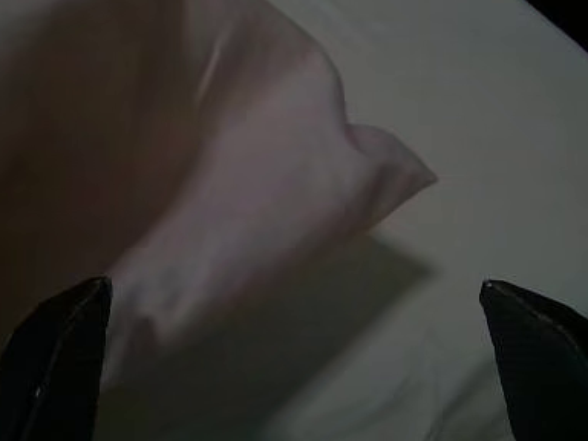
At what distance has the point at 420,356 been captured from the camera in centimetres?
22.4

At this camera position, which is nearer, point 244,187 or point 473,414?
point 244,187

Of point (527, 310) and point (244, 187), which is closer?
point (527, 310)

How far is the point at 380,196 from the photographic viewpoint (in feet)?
0.585

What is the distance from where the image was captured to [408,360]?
0.223m

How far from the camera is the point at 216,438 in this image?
8.35 inches

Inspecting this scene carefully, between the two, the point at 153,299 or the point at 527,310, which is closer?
the point at 527,310

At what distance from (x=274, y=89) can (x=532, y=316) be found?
115 mm

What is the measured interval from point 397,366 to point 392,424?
0.79 inches

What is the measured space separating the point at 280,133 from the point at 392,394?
99 millimetres

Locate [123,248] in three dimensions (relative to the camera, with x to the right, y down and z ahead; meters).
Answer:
(-0.045, 0.007, 0.160)

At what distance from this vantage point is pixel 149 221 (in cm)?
16.7

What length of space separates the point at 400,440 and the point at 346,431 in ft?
0.076

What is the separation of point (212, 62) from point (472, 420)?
16.0 centimetres

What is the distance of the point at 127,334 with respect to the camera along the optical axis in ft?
0.449

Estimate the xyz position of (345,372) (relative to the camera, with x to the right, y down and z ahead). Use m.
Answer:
(0.018, 0.054, 0.224)

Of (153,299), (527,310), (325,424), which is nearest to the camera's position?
(527,310)

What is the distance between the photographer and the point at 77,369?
0.089 m

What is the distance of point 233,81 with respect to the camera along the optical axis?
183 millimetres

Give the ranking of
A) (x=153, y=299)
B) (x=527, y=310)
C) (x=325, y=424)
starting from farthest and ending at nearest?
(x=325, y=424) → (x=153, y=299) → (x=527, y=310)

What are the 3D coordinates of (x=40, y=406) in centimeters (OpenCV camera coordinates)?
(-3.1, 2.3, 7.6)

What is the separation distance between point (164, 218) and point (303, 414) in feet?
0.310

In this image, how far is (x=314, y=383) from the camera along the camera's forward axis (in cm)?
22.3
